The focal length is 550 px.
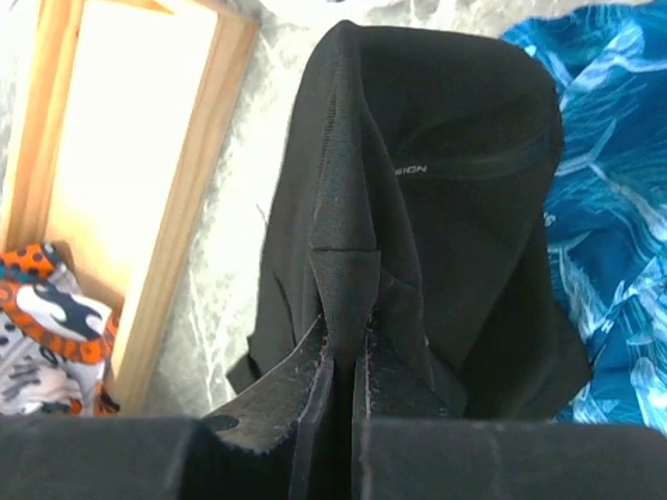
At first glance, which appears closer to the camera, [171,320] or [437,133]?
[437,133]

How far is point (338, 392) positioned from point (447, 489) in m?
0.072

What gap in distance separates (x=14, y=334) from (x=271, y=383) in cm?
67.5

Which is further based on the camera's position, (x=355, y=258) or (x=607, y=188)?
(x=607, y=188)

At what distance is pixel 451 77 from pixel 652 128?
133 millimetres

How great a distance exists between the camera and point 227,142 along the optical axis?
52.5 centimetres

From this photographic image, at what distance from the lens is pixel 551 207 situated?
0.922 ft

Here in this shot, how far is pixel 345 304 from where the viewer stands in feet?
0.397

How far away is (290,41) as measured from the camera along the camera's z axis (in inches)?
18.33

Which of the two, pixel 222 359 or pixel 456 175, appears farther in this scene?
pixel 222 359

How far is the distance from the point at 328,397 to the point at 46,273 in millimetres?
679

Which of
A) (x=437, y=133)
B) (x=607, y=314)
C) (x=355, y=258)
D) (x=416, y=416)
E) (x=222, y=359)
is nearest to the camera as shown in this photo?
(x=416, y=416)

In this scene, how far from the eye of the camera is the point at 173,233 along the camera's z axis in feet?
1.794

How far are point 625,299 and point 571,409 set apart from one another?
8.4 cm

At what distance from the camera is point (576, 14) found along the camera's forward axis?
26.3 centimetres

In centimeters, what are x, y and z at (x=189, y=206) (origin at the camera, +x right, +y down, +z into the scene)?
(-13.7, -4.2, 54.2)

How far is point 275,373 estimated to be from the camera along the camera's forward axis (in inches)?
3.84

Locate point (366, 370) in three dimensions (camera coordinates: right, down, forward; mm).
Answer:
(6, 21, 98)

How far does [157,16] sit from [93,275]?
310 millimetres

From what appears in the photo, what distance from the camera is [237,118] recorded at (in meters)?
0.512

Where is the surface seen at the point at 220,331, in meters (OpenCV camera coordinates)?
(-0.116, 0.084, 0.582)

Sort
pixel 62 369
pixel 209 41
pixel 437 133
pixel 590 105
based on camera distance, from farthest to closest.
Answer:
1. pixel 62 369
2. pixel 209 41
3. pixel 590 105
4. pixel 437 133

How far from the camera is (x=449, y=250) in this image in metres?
0.191
